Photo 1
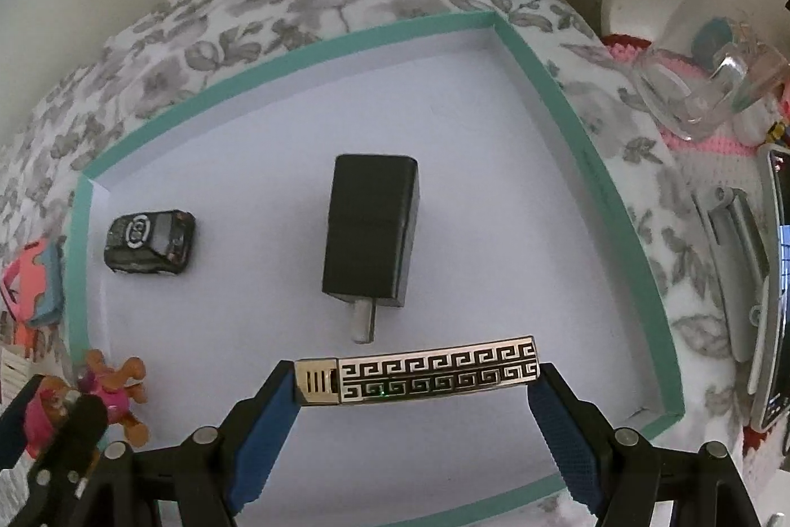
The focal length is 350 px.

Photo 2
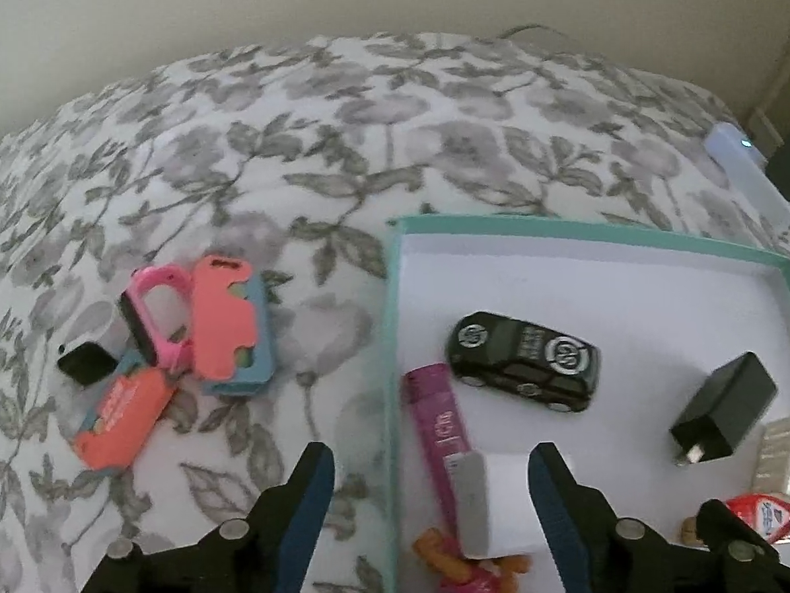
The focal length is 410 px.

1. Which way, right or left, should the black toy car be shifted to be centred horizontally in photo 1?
right
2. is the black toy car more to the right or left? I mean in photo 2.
right
